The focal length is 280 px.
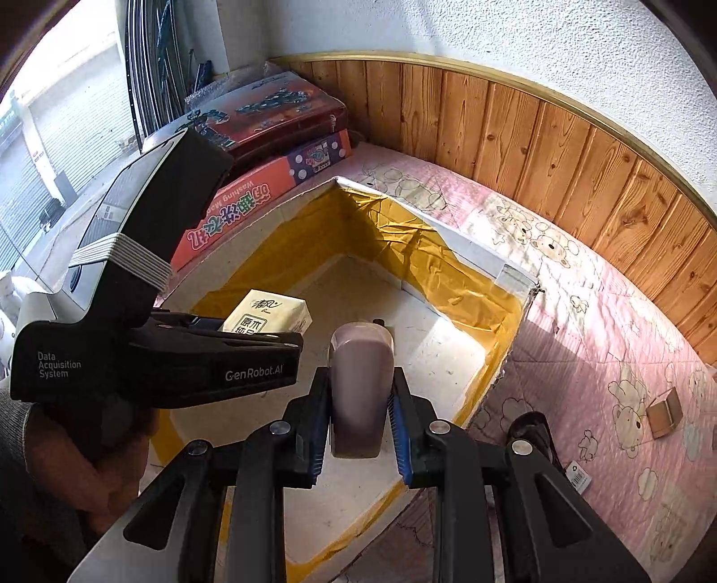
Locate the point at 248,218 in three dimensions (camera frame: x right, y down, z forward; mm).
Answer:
(-187, -146, 428)

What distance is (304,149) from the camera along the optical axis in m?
0.443

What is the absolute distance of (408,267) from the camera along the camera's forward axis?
29.1 centimetres

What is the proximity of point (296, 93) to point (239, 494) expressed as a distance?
0.678 m

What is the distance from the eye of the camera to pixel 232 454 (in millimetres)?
68

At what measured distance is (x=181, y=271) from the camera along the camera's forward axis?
1.211ft

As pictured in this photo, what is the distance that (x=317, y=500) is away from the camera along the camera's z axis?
0.201 meters

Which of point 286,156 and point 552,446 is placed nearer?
point 552,446

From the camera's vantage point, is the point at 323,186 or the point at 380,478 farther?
the point at 323,186

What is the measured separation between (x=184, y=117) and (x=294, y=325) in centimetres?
69.2

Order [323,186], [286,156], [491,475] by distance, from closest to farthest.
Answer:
[491,475] < [323,186] < [286,156]

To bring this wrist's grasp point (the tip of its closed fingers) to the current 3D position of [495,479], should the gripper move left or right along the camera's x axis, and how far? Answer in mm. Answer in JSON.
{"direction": "right", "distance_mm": 38}

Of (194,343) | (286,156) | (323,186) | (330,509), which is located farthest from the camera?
(286,156)

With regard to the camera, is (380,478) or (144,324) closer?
(144,324)

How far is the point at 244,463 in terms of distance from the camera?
0.201 ft

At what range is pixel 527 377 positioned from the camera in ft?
0.837

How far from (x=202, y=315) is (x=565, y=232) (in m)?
0.553

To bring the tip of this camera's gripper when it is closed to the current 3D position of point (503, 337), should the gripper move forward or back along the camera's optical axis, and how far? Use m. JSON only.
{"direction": "forward", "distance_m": 0.087}

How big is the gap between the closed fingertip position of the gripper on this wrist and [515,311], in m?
0.158

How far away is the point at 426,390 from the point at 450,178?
0.398m

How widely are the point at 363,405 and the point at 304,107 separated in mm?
553

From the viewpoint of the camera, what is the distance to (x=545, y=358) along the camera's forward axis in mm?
265

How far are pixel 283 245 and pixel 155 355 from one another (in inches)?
8.67

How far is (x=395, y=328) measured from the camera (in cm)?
29.9

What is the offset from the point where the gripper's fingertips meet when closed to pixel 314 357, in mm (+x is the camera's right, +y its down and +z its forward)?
(-47, 19, 154)

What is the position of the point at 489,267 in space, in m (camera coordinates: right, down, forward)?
(0.109, -0.030, 0.211)

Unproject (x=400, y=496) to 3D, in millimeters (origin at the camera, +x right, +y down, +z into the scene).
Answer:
(21, 97, 114)
